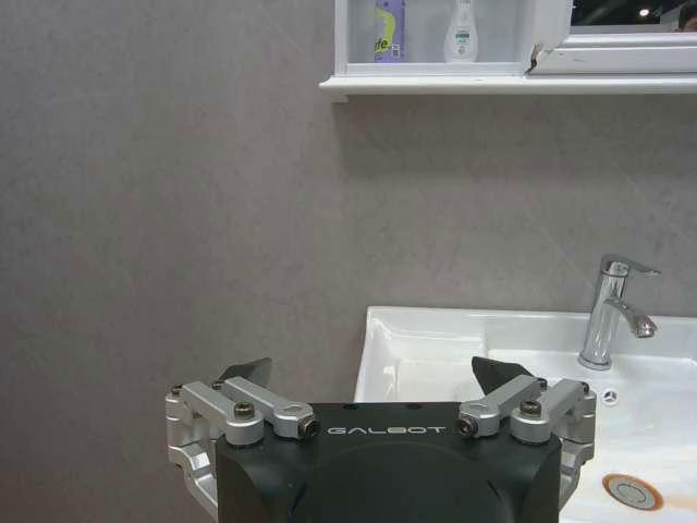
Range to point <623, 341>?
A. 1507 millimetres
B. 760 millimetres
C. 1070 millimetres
B
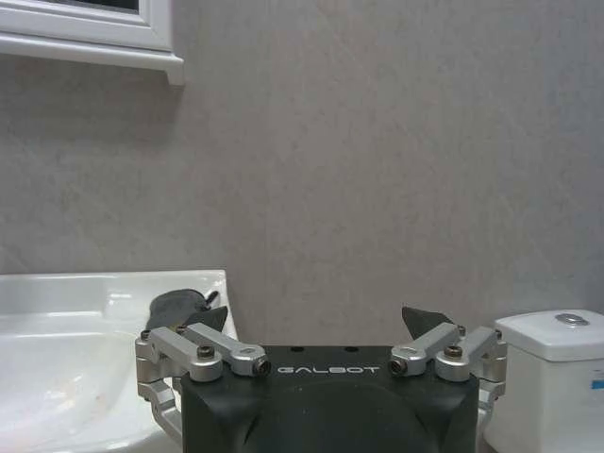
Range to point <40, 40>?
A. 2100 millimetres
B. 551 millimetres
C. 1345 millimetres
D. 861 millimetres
B
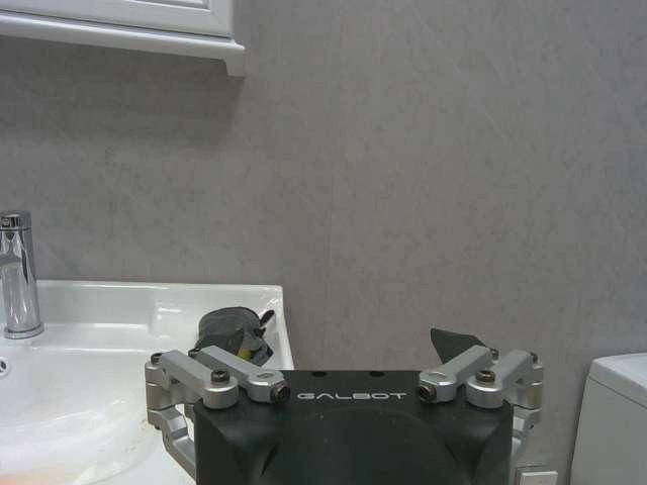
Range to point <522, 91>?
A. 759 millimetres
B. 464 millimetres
A
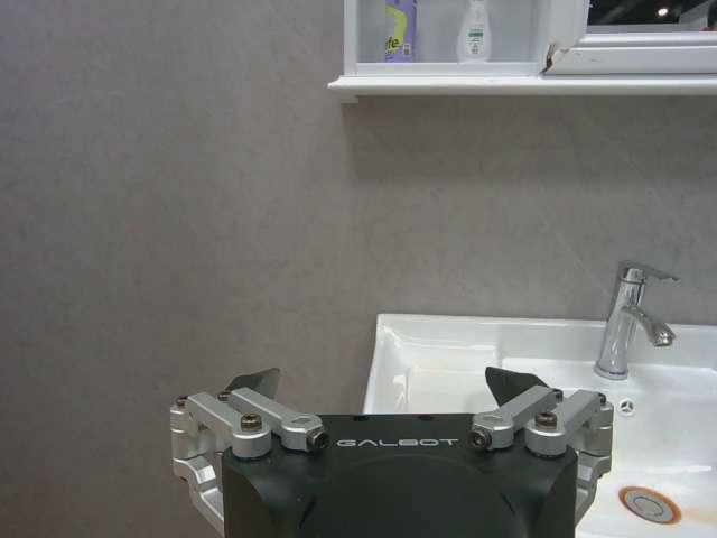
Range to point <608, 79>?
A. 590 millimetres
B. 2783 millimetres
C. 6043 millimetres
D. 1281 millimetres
A
